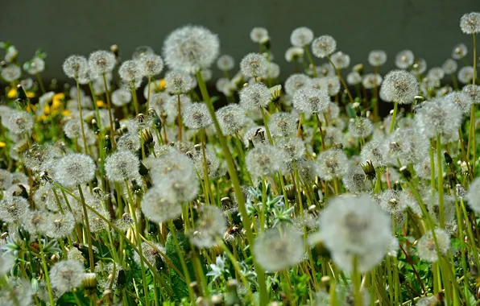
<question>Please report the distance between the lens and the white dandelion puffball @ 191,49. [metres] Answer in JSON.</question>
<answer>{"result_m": 0.701}</answer>
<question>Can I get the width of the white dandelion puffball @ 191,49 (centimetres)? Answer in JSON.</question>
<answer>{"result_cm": 4.4}</answer>
